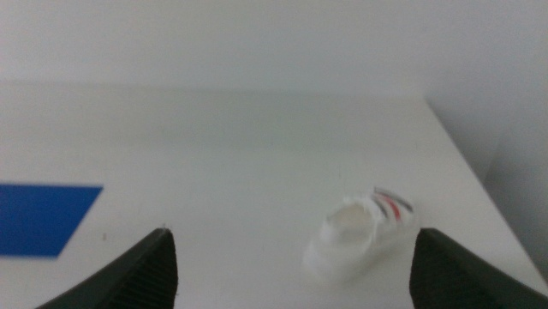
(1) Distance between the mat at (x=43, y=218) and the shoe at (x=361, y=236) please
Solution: 28.4 cm
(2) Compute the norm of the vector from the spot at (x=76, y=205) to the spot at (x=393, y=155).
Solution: 35.3 cm
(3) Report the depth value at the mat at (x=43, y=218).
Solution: 35.7 cm
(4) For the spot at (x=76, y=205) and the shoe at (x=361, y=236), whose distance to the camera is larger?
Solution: the spot at (x=76, y=205)
